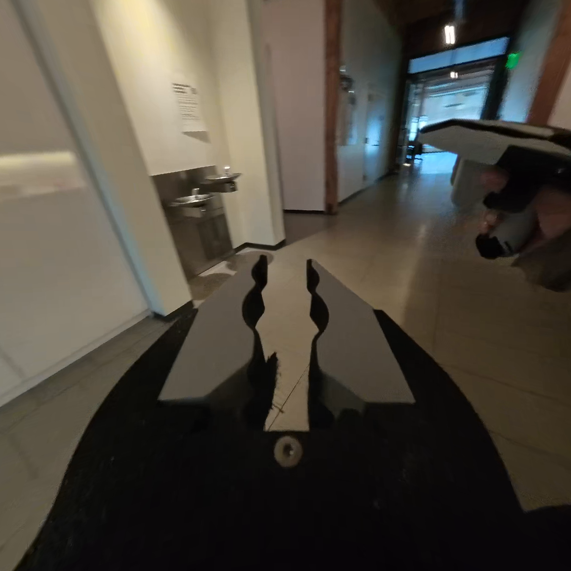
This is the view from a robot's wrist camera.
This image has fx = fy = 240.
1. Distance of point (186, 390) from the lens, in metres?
0.07
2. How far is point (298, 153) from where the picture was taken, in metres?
4.05
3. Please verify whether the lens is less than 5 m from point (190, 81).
yes
